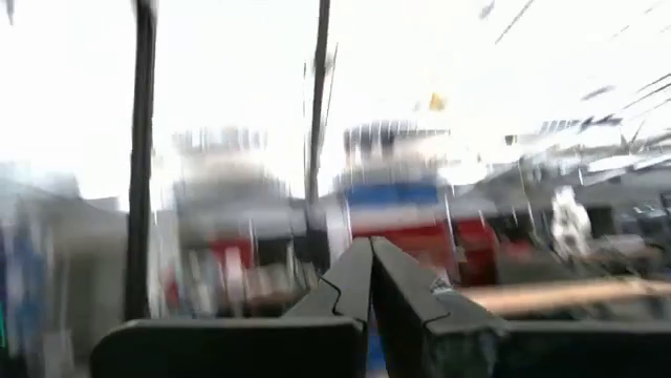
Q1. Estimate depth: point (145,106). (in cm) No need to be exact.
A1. about 83 cm

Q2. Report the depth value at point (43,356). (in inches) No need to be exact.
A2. about 118 in

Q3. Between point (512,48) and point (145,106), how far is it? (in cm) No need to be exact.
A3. about 374 cm

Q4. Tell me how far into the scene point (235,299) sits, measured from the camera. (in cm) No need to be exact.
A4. about 295 cm

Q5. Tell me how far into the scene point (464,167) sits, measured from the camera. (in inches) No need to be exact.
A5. about 188 in

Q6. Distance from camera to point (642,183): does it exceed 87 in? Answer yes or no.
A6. yes

